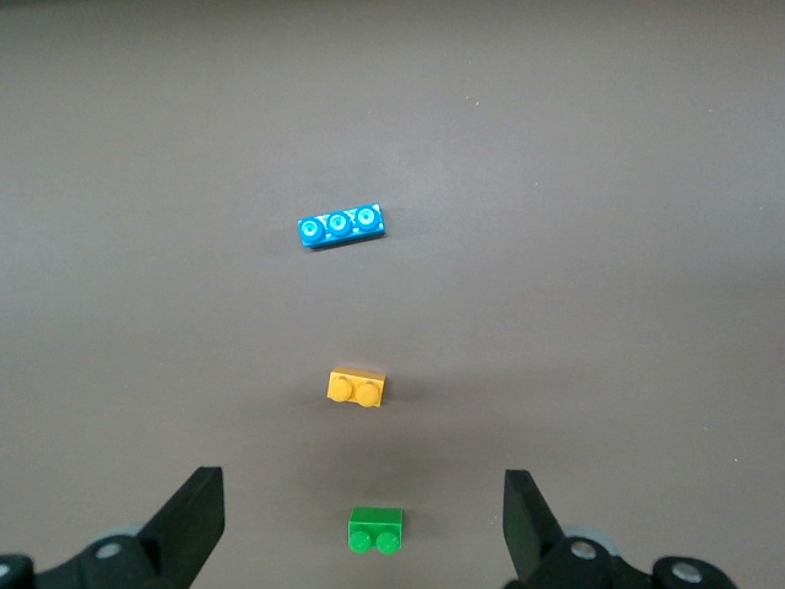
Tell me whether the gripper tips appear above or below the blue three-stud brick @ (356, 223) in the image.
below

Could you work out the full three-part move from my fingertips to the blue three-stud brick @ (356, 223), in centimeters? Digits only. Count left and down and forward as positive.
+3.5, -11.4, +38.1

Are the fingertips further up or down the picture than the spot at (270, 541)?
up

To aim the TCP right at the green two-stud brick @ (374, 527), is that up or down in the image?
down

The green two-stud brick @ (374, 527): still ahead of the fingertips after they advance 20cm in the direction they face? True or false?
true

